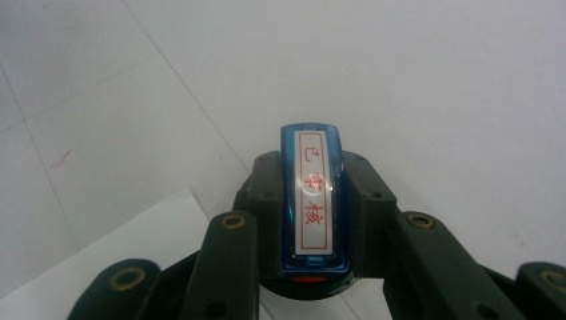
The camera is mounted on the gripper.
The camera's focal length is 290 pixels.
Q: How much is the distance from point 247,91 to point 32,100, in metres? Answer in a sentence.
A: Taking depth into account, point 247,91 and point 32,100 are 0.136 m apart.
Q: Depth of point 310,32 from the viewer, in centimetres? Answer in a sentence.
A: Measured from the camera, point 310,32 is 20.3 cm away.
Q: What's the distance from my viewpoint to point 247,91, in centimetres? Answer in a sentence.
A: Measured from the camera, point 247,91 is 18.2 cm away.
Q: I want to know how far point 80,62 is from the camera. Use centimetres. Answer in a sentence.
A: The range from the camera to point 80,62 is 19.5 cm.
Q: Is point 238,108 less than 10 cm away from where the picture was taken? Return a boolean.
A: False
